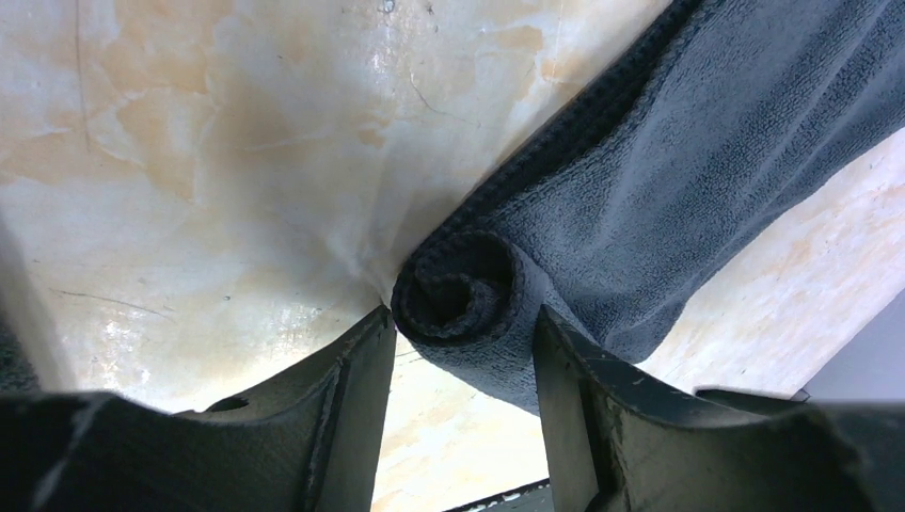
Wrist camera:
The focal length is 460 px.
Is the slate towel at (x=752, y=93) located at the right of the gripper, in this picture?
Yep
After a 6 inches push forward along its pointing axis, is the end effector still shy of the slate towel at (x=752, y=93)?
Nope
